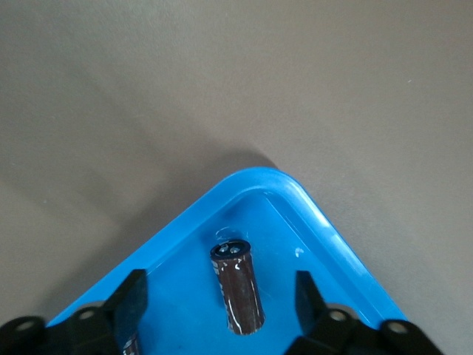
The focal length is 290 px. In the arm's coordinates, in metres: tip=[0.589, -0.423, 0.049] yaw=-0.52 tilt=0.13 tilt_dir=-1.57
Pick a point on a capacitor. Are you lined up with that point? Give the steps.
Capacitor: pixel (238, 288)
Going straight down, the gripper lands at: (220, 268)
Gap right in the image ~ 0.012 m
Gap up in the image ~ -0.015 m
Image right, in the arm's axes = (cos(yaw), sin(yaw)) = (cos(-0.52), sin(-0.52)) = (0.868, -0.497)
Image up, in the arm's axes = (-sin(yaw), cos(yaw)) = (0.497, 0.868)
Move = gap right * image right + gap up * image up = 0.012 * (0.868, -0.497) + (-0.015) * (0.497, 0.868) = (0.003, -0.019) m
Goal = tip + move = (0.589, -0.423) + (0.003, -0.019) = (0.592, -0.442) m
Distance to move = sqrt(0.003**2 + (-0.019)**2) = 0.019 m
Lined up (within 0.02 m)? 0.019 < 0.02, so yes
